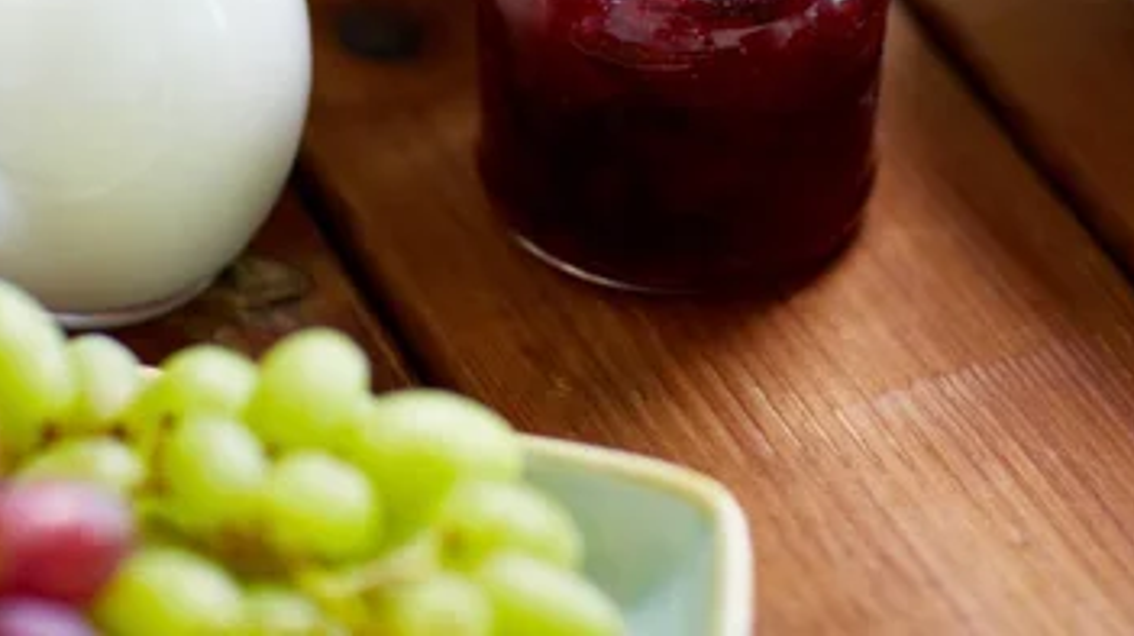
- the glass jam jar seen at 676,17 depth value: 23.8 inches.
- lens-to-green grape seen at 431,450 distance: 20.7 inches.
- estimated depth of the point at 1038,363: 24.3 inches.
